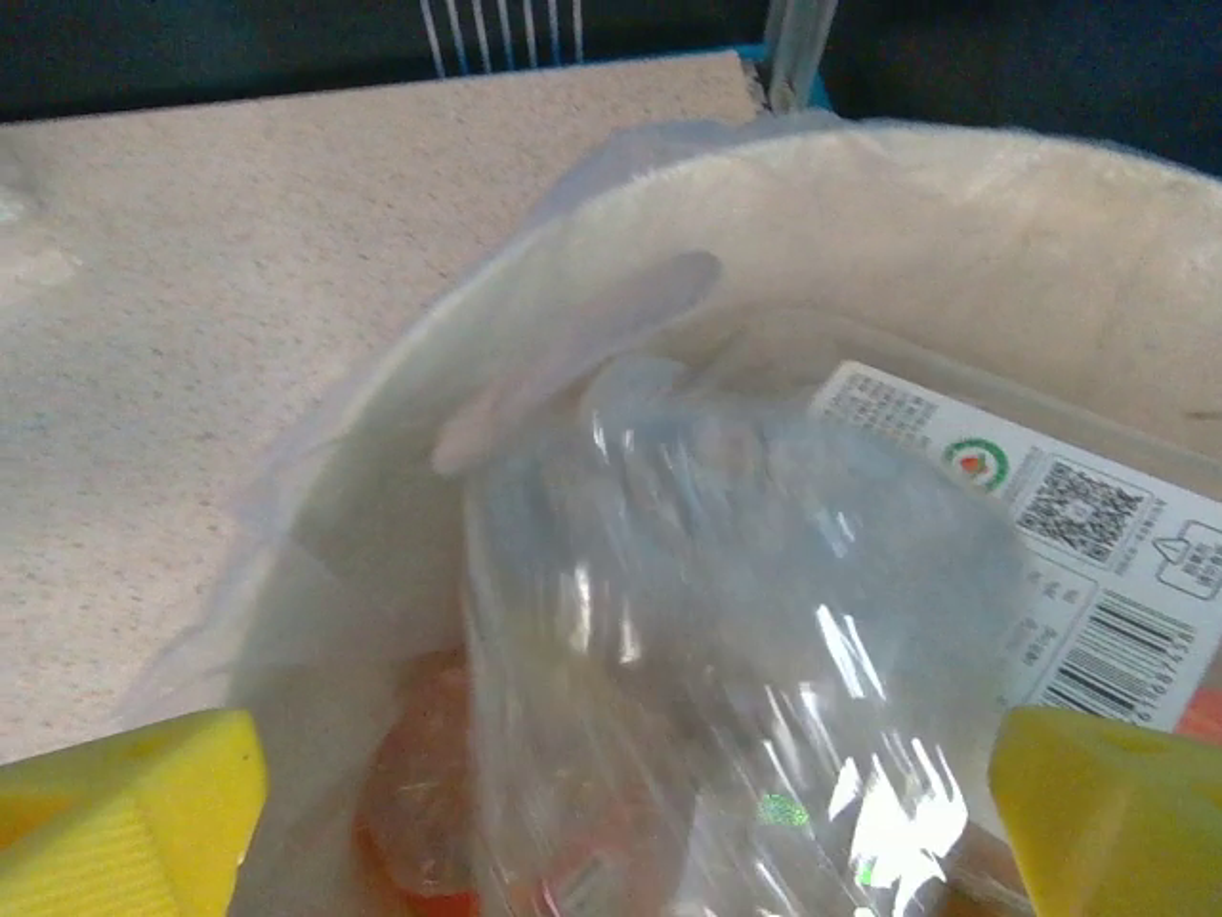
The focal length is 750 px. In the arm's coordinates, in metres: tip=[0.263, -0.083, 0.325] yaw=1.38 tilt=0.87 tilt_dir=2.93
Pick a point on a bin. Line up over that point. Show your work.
Bin: at (957, 209)
Going straight down, the gripper lands at: (607, 782)
Offset right in the image ≈ 0.080 m
Offset up in the image ≈ 0.118 m
Image right, in the arm's axes = (cos(yaw), sin(yaw)) = (cos(1.38), sin(1.38)) = (0.190, 0.982)
Image up, in the arm's axes = (-sin(yaw), cos(yaw)) = (-0.982, 0.190)
Move = offset right · image right + offset up · image up = 0.080 · (0.190, 0.982) + 0.118 · (-0.982, 0.190) = (-0.101, 0.101) m
New position = tip + move = (0.263, -0.083) + (-0.101, 0.101) = (0.162, 0.018) m
Length of the move = √((-0.101)² + 0.101²) = 0.143 m
Lined up before the move (within 0.02 m)? 0.143 ≥ 0.02, so no
